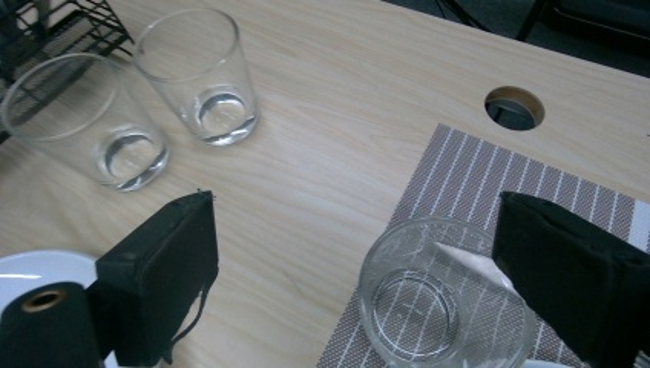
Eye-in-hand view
Tell me the depth offset from the surface at 469,298 to the surface at 463,71. Report lengths in cm. 9
How far is the surface at 603,95 located from the surface at 163,109? Report lengths in cm. 40
Report the depth value at the surface at 479,184. Report lengths in cm. 26
